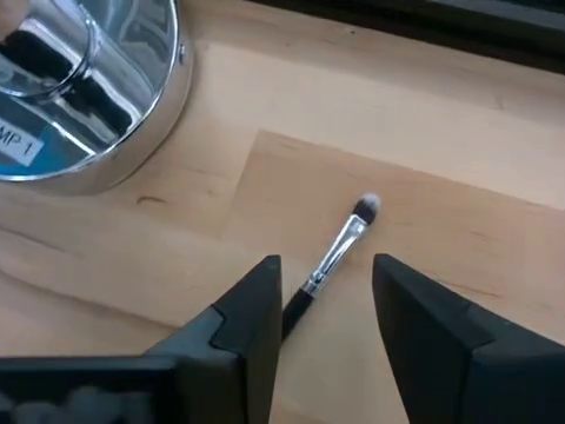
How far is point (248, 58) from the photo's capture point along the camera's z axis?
14.2cm

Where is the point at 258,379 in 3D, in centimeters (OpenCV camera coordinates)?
(-0.4, 3.1, 7.1)

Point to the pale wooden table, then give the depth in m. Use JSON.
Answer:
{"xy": [536, 271], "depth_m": 0.113}

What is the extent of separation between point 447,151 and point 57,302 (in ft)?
0.451

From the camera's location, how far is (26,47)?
109 mm

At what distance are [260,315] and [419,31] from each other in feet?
0.391

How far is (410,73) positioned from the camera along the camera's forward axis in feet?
0.433

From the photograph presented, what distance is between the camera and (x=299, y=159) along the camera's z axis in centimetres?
12.9

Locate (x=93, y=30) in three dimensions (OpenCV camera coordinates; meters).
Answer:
(-0.060, -0.058, 0.122)

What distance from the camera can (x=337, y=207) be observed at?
0.405ft

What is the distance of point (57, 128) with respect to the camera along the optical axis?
0.122m

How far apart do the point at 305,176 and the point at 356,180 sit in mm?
17

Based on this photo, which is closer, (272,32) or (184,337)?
(184,337)

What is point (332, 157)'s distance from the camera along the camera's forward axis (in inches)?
5.02

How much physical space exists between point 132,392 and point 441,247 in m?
0.104

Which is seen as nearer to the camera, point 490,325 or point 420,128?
point 490,325

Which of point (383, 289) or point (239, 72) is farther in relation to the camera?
point (239, 72)

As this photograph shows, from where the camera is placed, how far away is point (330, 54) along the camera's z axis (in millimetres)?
137
